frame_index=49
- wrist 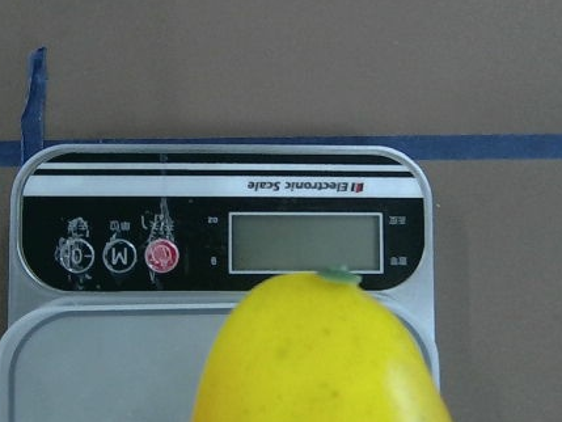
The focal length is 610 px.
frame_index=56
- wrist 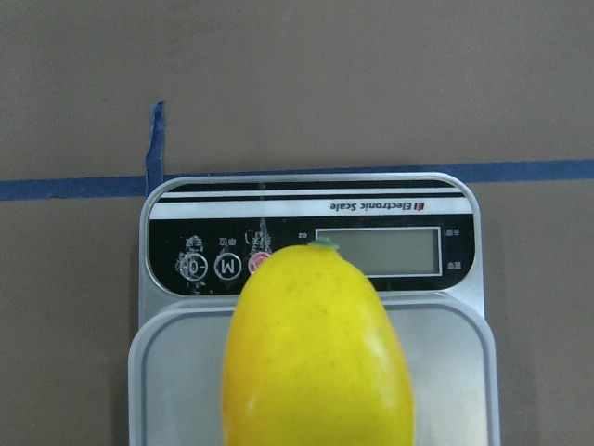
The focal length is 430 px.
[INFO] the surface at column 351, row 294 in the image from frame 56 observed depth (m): 0.132
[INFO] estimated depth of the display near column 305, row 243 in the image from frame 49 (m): 0.210
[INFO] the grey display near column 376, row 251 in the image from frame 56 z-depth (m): 0.183
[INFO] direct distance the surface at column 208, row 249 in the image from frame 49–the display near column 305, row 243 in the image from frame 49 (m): 0.033
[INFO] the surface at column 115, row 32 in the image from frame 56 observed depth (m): 0.209
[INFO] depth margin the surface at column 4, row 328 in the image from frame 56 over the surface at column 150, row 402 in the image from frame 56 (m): 0.035
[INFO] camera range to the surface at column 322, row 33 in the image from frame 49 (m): 0.239
